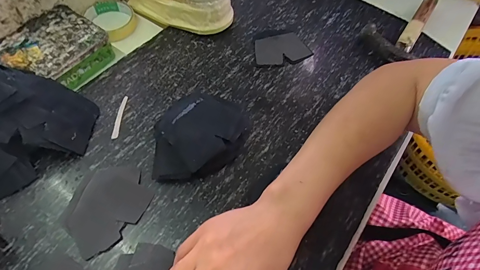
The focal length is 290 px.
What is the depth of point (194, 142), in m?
0.341
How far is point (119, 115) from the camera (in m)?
0.385
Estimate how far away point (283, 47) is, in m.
0.459
